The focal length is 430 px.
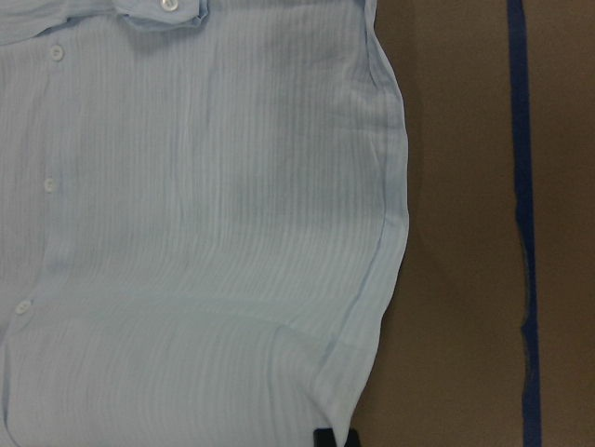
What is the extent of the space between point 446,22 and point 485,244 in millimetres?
139

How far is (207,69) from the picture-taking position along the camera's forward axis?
316mm

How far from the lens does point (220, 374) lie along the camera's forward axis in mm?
253

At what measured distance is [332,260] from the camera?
0.288 m

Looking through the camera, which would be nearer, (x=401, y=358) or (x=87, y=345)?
(x=401, y=358)

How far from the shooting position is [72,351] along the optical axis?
0.313m

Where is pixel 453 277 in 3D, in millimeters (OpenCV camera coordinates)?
(96, 34, 266)

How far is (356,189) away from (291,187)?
4.5 cm

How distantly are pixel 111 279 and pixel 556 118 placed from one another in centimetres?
33.1

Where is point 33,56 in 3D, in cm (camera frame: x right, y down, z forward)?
(-22.7, -14.2, 36.7)

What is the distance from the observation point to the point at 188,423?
24.3 cm

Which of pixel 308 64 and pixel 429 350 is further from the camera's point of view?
pixel 308 64

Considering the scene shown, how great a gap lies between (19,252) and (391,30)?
1.151 feet

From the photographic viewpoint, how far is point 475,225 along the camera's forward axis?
0.262 m

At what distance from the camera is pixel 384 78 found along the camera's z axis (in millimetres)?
276

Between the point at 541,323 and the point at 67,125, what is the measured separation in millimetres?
376

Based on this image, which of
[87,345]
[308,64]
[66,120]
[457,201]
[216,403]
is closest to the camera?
[216,403]

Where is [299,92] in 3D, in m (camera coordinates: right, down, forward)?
(0.001, -0.088, 0.293)

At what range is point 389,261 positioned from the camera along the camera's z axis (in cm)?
27.6

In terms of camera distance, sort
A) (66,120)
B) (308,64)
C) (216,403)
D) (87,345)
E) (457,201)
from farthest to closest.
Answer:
(66,120)
(87,345)
(308,64)
(457,201)
(216,403)

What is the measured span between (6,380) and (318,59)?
0.330m

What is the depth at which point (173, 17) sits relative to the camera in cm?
32.1

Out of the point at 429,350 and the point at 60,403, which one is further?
the point at 60,403
